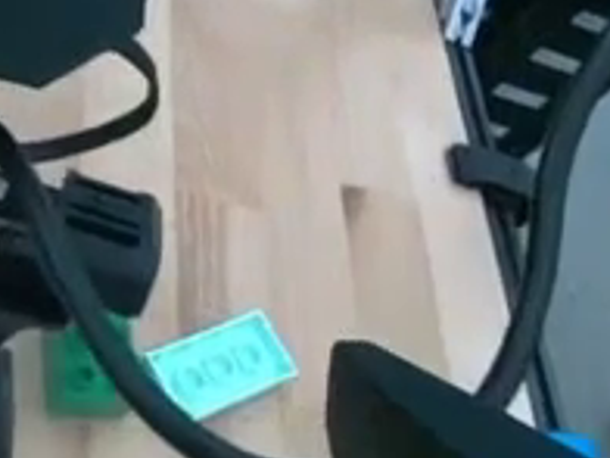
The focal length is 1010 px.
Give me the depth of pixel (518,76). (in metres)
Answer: 0.838 m.
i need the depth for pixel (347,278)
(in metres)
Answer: 0.500 m.
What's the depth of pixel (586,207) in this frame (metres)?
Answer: 2.178 m.
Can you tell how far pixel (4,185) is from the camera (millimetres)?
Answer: 253 mm.
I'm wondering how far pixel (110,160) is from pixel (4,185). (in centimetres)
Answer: 20.9 cm.
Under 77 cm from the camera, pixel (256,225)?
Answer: Yep.
